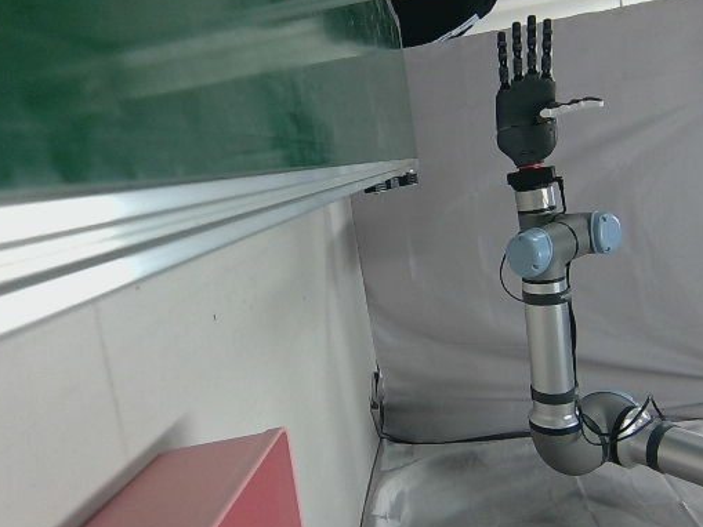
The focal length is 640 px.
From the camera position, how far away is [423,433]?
1619mm

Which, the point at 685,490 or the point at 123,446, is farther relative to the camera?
the point at 685,490

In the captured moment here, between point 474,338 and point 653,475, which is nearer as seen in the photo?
point 653,475

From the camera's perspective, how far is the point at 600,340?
1563mm

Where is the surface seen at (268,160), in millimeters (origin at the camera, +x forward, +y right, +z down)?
(236, -31, -38)

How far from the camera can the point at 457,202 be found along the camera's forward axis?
5.153 feet

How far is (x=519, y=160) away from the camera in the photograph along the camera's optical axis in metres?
1.201

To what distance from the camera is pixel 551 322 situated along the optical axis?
1094mm

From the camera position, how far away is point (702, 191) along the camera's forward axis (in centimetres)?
146.9

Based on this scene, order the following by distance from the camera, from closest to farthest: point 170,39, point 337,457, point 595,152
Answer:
point 170,39
point 337,457
point 595,152

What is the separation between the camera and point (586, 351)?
5.156 feet

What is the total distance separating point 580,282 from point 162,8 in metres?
1.524

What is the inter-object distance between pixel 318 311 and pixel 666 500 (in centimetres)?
78.2

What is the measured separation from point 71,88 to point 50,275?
0.116 ft

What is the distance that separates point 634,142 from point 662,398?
0.627 m

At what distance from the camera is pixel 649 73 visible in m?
1.444

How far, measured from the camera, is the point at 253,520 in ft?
1.765

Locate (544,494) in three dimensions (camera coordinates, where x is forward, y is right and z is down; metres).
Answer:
(1.323, 0.399, 0.477)

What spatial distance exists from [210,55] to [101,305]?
329 millimetres

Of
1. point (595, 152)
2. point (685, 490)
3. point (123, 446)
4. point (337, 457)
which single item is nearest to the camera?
point (123, 446)

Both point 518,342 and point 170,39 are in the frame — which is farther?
point 518,342

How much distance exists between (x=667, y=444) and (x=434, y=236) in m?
0.704

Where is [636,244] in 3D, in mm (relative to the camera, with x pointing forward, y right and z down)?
(1514, 679, -45)
